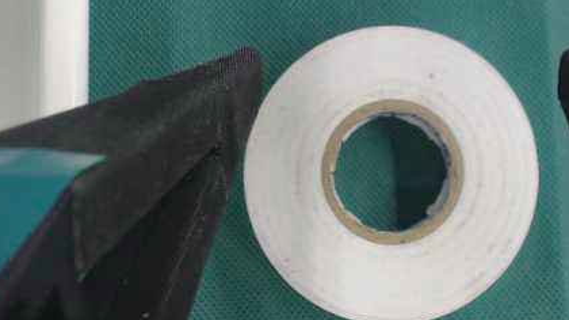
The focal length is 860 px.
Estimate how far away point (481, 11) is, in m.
0.248
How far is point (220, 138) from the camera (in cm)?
14.6
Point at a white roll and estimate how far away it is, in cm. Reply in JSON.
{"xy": [367, 274], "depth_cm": 21.5}
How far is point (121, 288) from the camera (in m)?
0.128
